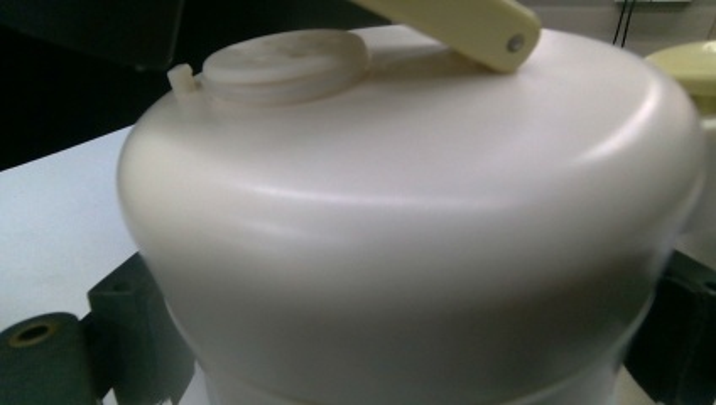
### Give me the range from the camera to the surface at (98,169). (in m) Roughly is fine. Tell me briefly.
The z-distance from the camera to the surface at (98,169) is 0.31 metres.

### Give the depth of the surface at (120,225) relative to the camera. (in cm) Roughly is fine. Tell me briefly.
The camera sees the surface at (120,225) at a depth of 23 centimetres.

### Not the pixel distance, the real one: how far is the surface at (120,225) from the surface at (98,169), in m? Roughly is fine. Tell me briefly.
From the surface at (120,225) to the surface at (98,169) it is 0.11 metres.

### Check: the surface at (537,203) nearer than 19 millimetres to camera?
no

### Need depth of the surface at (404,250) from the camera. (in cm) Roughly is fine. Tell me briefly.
From where the picture was taken, the surface at (404,250) is about 4 centimetres away.

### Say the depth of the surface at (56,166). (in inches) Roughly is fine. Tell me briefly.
Measured from the camera, the surface at (56,166) is 13 inches away.

